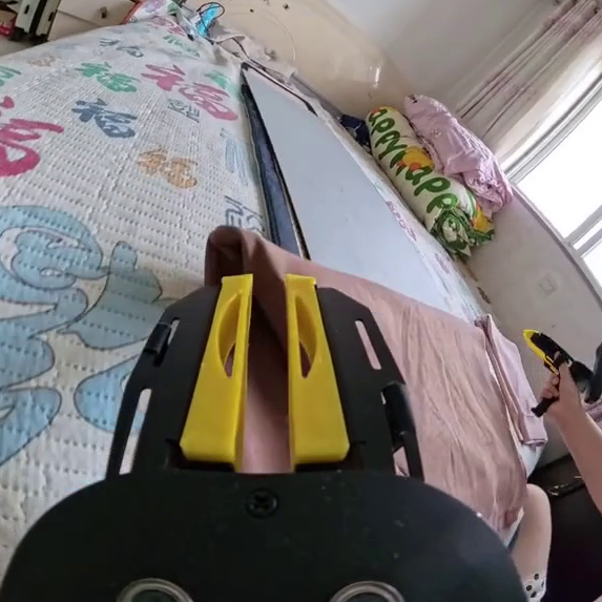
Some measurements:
[INFO] the spot at (x=59, y=173) depth (from camera): 19.7cm
[INFO] depth to the spot at (x=436, y=77): 208.6cm
[INFO] the spot at (x=414, y=81) distance to camera: 209.6cm
